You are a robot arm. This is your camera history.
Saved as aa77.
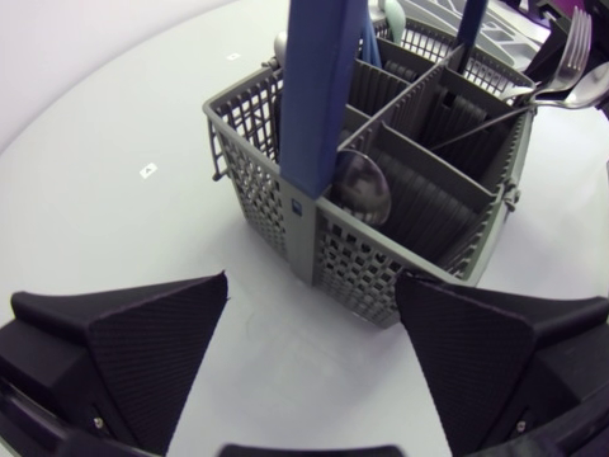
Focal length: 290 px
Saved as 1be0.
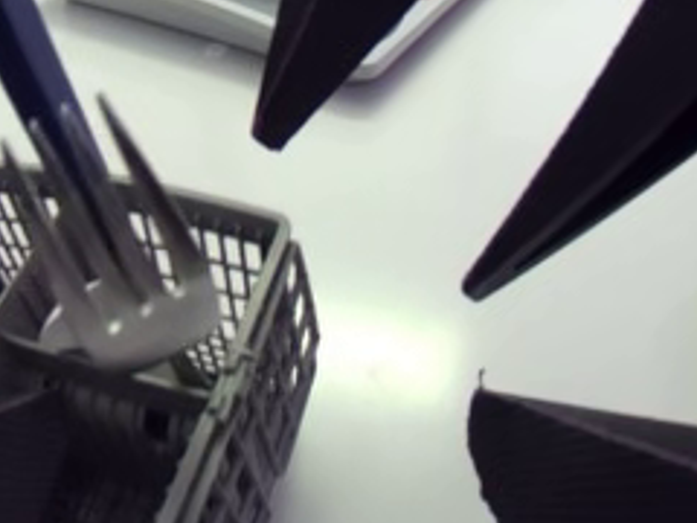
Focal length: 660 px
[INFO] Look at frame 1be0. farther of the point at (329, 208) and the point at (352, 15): the point at (329, 208)
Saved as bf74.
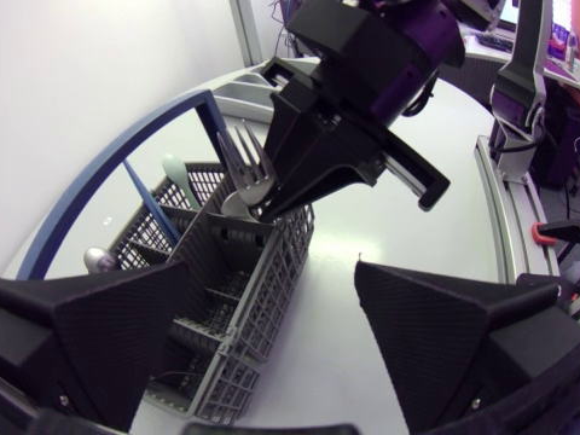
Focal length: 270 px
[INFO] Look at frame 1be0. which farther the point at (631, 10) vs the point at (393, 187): the point at (631, 10)
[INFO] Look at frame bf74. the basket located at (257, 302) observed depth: 18.7 centimeters
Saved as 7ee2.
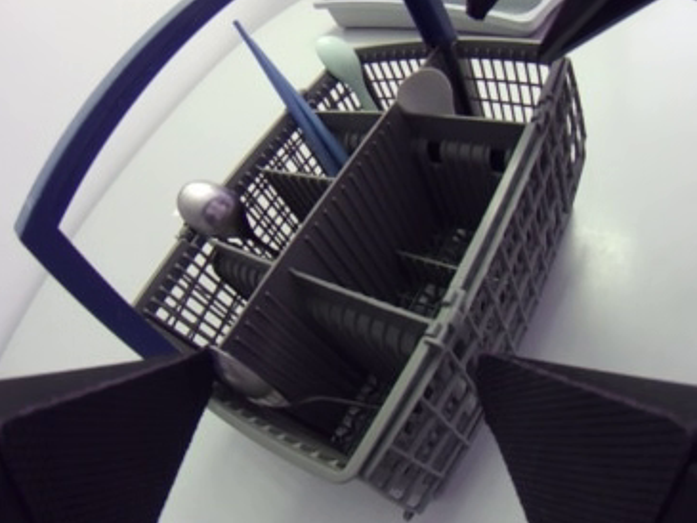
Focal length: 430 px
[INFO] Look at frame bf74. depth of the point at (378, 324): 8.7 centimeters
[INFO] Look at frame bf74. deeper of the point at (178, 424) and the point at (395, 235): the point at (395, 235)
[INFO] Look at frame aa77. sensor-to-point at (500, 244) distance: 22.4 centimeters
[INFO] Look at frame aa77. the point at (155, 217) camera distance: 23.8 centimeters
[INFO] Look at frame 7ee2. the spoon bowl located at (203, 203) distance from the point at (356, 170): 8.1 centimeters
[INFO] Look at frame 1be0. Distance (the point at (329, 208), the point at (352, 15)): 20.9 centimeters
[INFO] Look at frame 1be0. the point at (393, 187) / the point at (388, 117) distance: 6.5 centimeters
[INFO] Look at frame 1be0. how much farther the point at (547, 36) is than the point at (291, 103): 32.9 centimeters
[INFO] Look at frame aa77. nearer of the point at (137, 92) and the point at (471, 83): the point at (471, 83)
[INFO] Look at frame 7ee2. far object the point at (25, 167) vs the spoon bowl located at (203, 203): the point at (25, 167)
